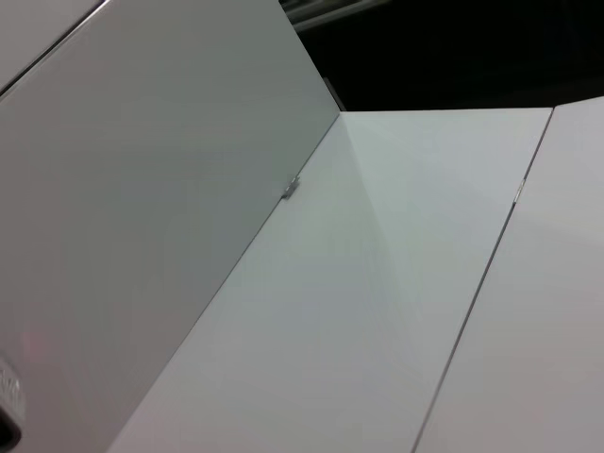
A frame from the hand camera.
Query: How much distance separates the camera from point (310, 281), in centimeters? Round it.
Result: 79 centimeters.
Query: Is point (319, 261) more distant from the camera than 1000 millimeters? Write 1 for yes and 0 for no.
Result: 0
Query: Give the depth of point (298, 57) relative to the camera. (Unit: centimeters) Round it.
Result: 93 centimeters.
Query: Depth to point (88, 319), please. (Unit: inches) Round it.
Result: 29 inches.
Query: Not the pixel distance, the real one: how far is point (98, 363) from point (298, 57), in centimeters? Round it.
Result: 55 centimeters.
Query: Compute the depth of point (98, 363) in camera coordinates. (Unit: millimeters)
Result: 745 millimeters.
